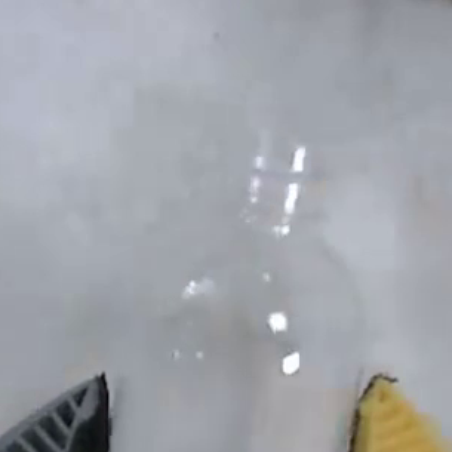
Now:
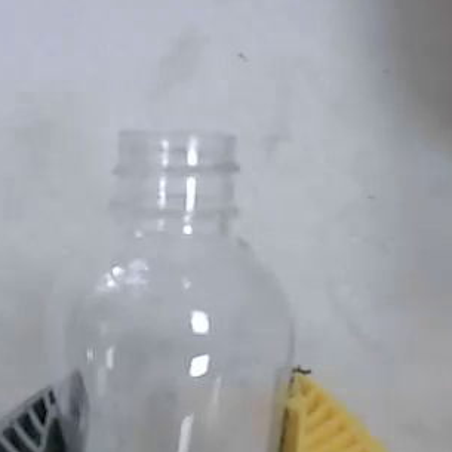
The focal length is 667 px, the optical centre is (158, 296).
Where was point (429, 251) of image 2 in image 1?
[284, 97]
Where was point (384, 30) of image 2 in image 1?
out of view
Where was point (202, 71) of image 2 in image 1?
out of view
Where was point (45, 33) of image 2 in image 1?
out of view
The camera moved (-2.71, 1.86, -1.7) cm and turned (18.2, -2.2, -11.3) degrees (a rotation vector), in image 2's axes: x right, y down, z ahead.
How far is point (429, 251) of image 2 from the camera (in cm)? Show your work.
Same point in image 1: (284, 97)
Lens distortion: small
Corrected for the turn = (284, 97) rotated by (-18.2, 2.2, 11.3) degrees = (321, 342)
Parallax in x = 321 - 429 = -108 px
Pixels from centre = 321 - 158 = 163 px
Depth = (focal length * move right - pixels from centre * move ahead) / parallax = (667 * (-2.71) - 163 * (-1.7)) / (-108) = (-1807.57 - (-277.1)) / (-108) = -1530.47 / (-108) = 14.2 cm
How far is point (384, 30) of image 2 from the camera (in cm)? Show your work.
Same point in image 1: out of view, so can't triangulate
Depth: about 14.6 cm
